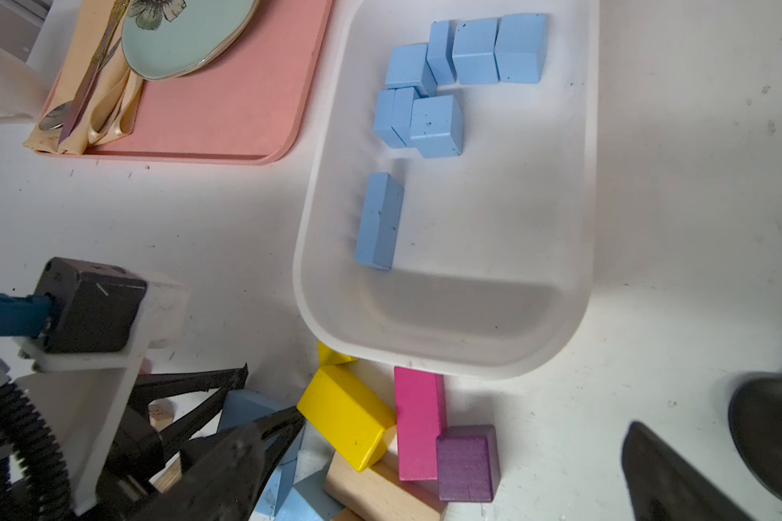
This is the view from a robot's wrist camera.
- Does the tray at column 498, row 230 appear on the left or right relative to the tool tip?
- Right
- Give me the range from the camera to the tray at column 498, row 230. Roughly is fine. Don't use digits.
- Twenty-five centimetres
